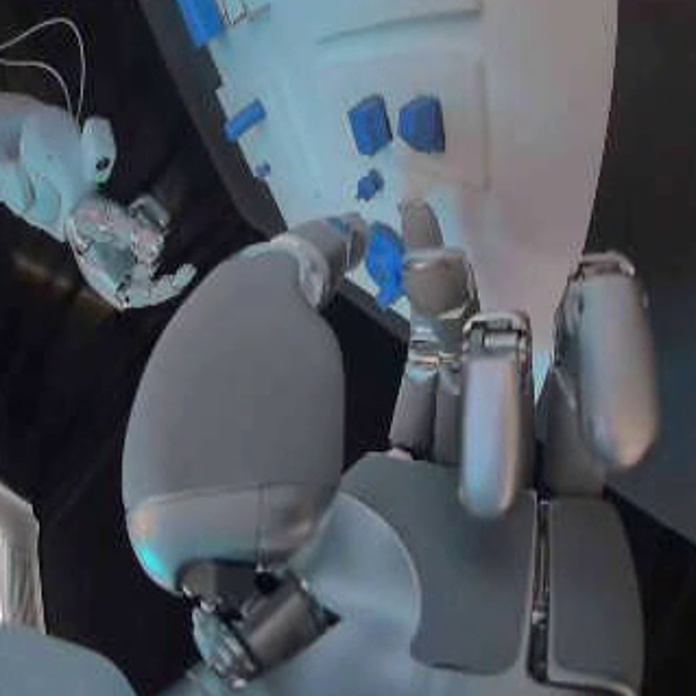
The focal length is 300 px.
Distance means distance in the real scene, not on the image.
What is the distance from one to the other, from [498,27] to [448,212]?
9.8 centimetres

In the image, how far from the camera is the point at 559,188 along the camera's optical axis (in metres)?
0.10

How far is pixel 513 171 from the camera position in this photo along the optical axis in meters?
0.11

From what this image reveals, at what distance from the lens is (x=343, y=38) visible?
0.408 ft

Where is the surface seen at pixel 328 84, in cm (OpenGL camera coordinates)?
(-1.5, 13.2, -15.6)

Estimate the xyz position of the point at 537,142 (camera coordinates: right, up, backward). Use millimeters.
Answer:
(78, 65, -92)

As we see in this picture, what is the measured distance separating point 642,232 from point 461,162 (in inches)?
3.51

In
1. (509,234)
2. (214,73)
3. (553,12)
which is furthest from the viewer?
(214,73)

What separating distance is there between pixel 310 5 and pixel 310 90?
5.5 centimetres

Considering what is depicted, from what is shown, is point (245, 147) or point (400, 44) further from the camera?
point (245, 147)

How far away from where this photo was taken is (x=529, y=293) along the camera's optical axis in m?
0.16

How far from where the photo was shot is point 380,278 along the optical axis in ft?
0.84

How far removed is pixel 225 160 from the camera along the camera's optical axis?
1.586ft

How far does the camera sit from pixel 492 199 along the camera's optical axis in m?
0.13

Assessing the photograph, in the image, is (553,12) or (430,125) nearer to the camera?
(553,12)

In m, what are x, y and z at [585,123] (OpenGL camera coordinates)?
(0.087, 0.063, -0.072)

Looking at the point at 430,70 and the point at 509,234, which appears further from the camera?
the point at 509,234

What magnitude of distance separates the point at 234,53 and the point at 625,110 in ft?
1.01

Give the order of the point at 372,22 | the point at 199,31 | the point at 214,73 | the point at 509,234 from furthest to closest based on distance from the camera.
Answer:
the point at 214,73
the point at 199,31
the point at 509,234
the point at 372,22

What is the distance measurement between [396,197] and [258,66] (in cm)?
15.4

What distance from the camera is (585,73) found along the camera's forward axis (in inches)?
2.39

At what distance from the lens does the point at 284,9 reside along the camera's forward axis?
13.5cm
